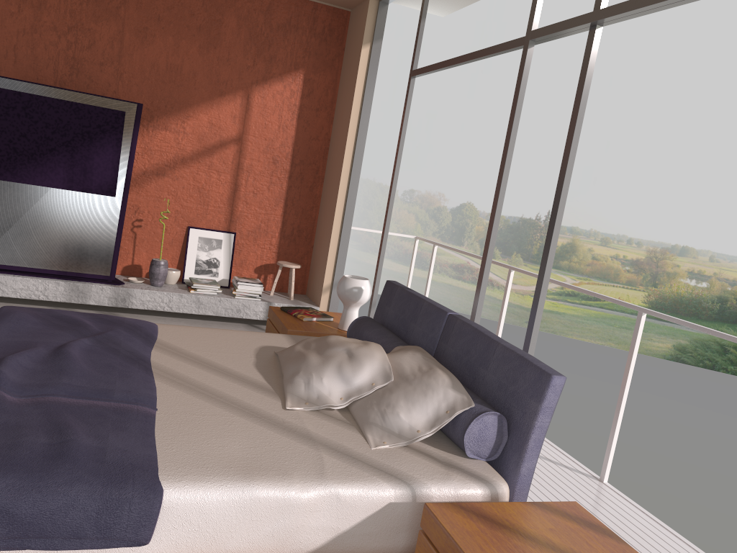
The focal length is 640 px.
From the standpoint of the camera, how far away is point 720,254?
1994 cm

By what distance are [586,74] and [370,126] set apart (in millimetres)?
21179

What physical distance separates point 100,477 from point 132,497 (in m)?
0.11

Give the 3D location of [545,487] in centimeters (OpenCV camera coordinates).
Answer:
(94, 112, 338)

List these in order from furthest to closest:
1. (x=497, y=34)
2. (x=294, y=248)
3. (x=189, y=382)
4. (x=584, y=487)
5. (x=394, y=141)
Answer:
(x=394, y=141) > (x=497, y=34) > (x=294, y=248) > (x=584, y=487) > (x=189, y=382)

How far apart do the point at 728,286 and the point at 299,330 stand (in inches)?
782

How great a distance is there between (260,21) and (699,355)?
750 inches

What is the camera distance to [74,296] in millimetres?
5412

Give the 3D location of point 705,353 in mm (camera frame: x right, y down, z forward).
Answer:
(10711, 2458, 20275)

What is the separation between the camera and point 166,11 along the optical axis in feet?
18.9

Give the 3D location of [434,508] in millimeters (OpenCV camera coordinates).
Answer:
(196, 692, 1904)

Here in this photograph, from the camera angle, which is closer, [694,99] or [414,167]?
[694,99]

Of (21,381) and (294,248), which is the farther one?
(294,248)

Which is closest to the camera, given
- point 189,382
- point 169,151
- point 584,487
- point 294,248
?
point 189,382

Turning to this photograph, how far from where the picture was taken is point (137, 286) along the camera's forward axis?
566 cm

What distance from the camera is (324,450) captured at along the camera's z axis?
2.17 m

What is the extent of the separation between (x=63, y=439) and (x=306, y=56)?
5.12 metres

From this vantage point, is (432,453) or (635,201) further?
(635,201)

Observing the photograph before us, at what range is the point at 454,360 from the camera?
283cm

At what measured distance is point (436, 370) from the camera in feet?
8.44

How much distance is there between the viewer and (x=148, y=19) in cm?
573

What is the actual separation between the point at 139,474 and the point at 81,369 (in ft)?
2.65

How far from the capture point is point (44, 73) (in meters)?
5.54
